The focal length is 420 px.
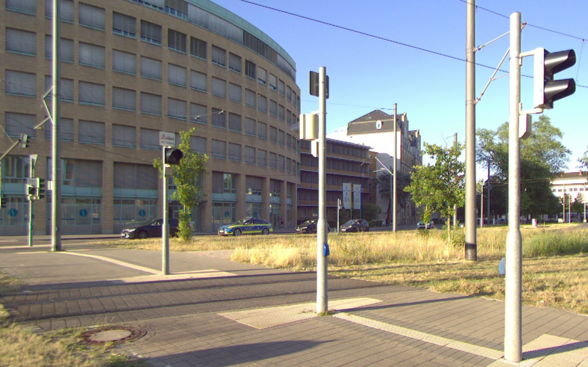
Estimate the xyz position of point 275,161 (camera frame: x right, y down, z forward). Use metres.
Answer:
(-2.68, -2.95, 59.69)

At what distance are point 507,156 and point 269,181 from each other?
181 ft

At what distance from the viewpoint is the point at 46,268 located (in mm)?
10473

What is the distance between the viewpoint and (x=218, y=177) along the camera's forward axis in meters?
50.2

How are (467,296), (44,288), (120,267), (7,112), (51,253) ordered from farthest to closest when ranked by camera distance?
(7,112)
(51,253)
(120,267)
(44,288)
(467,296)

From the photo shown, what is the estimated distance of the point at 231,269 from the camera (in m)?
10.6

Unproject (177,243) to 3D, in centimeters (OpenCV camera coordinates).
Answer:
(-518, 261, 1854)

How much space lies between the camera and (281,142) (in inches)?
2448

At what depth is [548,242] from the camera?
1677 cm

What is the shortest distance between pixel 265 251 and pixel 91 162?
109 feet

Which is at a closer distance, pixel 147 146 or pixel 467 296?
pixel 467 296

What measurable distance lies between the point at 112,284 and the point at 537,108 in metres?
7.88

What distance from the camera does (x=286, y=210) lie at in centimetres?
6697

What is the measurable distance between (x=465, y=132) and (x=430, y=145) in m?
4.41

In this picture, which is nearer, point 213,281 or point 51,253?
point 213,281

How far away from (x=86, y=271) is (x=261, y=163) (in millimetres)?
46501

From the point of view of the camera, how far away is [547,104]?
4265 millimetres

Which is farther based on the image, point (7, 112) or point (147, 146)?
point (147, 146)

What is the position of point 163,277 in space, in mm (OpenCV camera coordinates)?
(-3000, 2078, 9494)

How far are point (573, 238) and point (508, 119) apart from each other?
16598 millimetres

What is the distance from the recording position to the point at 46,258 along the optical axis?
491 inches

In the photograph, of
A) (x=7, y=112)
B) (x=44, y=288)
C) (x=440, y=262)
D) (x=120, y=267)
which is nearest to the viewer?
(x=44, y=288)

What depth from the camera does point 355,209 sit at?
75358 millimetres
